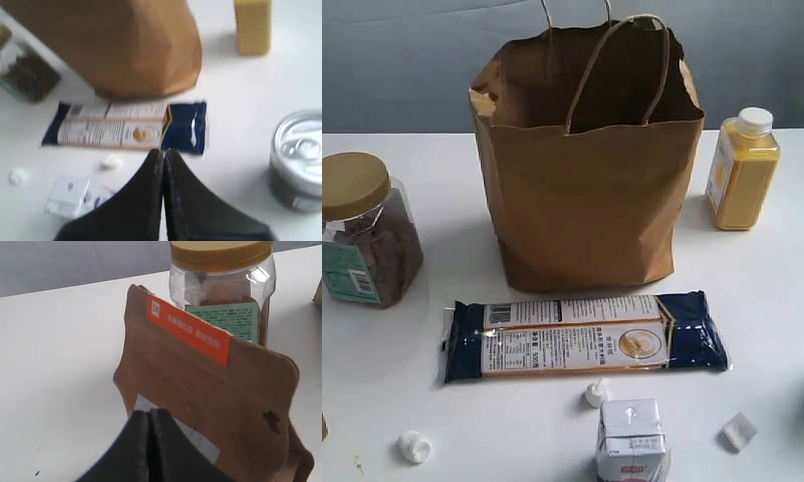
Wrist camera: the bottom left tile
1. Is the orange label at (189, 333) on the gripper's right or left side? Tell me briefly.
Right for the orange label at (189, 333).
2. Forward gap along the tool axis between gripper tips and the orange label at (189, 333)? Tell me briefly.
63 mm or so.
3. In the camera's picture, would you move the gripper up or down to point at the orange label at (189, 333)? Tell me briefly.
Needs to go up.
